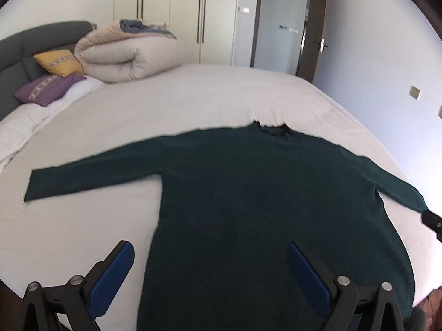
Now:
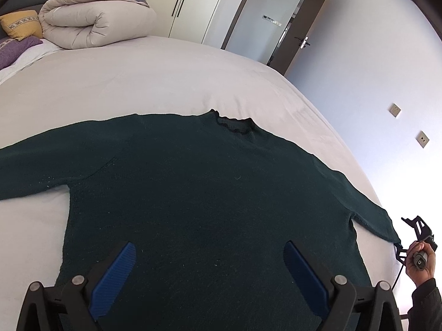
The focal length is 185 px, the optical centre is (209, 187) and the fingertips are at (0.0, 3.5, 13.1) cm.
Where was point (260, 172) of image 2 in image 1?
[296, 160]
